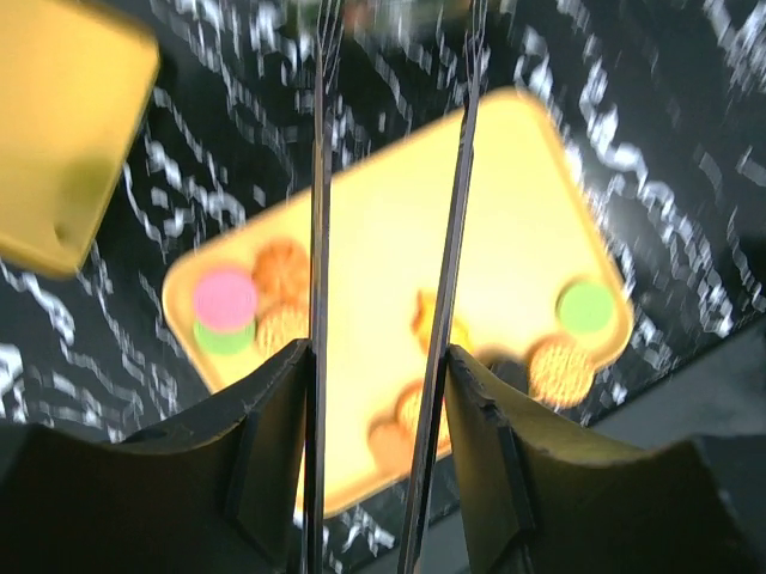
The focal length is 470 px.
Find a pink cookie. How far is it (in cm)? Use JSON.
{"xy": [224, 295], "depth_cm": 32.5}
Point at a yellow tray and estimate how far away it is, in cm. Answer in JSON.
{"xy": [78, 62], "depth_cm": 30.7}
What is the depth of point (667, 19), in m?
0.345
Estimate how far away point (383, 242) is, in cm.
34.5
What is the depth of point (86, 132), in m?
0.314
